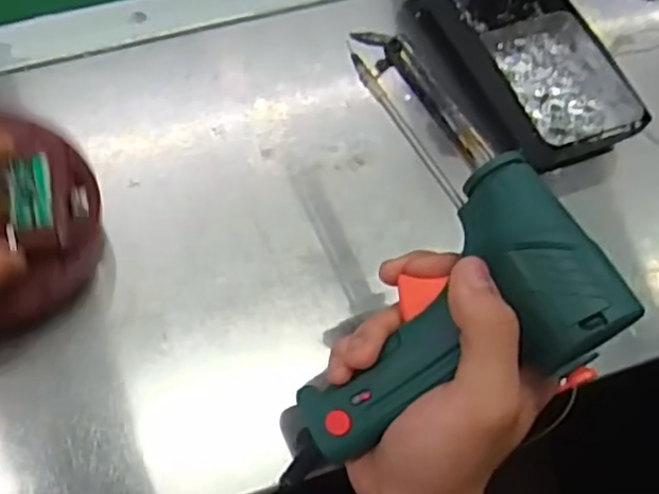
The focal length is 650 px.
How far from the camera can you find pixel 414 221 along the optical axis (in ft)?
1.338

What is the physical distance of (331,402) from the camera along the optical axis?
12.00 inches

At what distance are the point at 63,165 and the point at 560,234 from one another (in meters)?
0.234

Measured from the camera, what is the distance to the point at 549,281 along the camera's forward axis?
0.894 feet

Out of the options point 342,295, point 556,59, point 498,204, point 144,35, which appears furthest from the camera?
point 556,59

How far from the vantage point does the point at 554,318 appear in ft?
0.877

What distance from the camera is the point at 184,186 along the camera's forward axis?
0.386m

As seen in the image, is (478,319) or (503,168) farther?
(503,168)

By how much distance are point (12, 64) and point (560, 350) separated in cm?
36.1

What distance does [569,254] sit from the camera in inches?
10.91

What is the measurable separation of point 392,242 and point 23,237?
0.208 m

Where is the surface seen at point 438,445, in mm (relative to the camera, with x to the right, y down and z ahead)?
(42, 81, 267)

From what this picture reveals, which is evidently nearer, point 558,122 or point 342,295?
point 342,295

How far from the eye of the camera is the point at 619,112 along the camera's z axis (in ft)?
1.515

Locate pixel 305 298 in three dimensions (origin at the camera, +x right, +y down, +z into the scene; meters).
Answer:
(-0.016, 0.030, 0.369)

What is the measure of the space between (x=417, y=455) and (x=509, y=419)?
3.9 cm

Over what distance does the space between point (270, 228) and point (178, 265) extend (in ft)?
0.196

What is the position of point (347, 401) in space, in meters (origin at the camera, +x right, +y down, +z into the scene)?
(0.007, 0.073, 0.302)

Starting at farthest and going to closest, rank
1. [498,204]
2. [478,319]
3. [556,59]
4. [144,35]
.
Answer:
[556,59] → [144,35] → [498,204] → [478,319]

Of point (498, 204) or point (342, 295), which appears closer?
point (498, 204)

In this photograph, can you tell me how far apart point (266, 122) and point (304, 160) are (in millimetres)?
36

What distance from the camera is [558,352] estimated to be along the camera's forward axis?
0.881 feet

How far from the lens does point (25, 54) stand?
1.344ft
